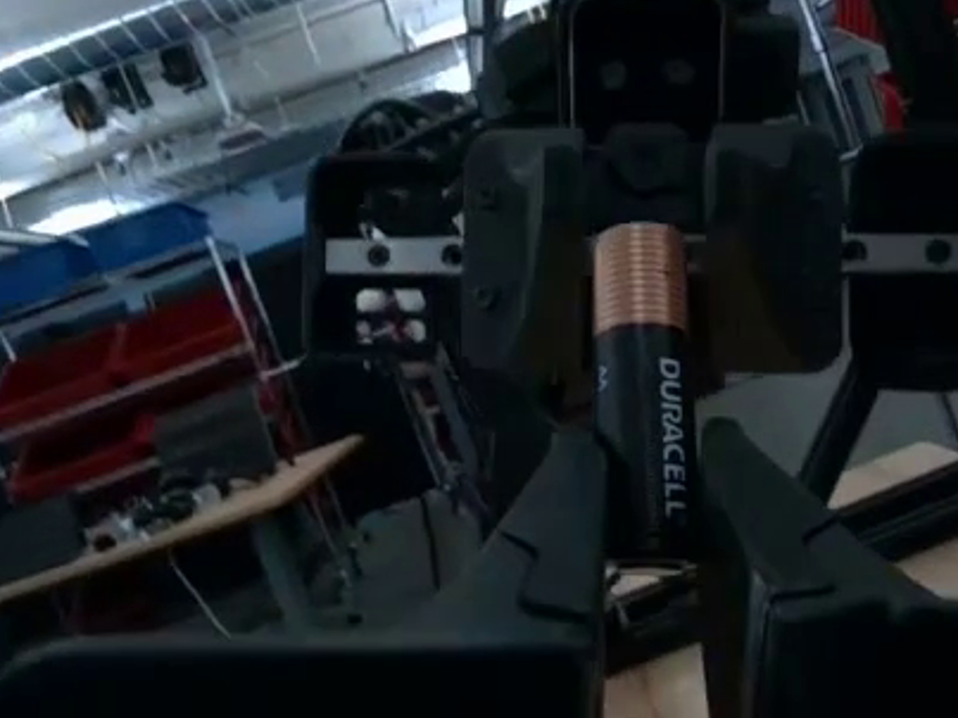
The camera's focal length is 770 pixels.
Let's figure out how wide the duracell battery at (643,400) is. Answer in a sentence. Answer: That'd be about 1.2 cm.
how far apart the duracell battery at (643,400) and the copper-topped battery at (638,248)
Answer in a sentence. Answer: They're about 2.3 cm apart.
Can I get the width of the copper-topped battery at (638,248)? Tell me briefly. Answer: Around 1.3 cm, I'd say.
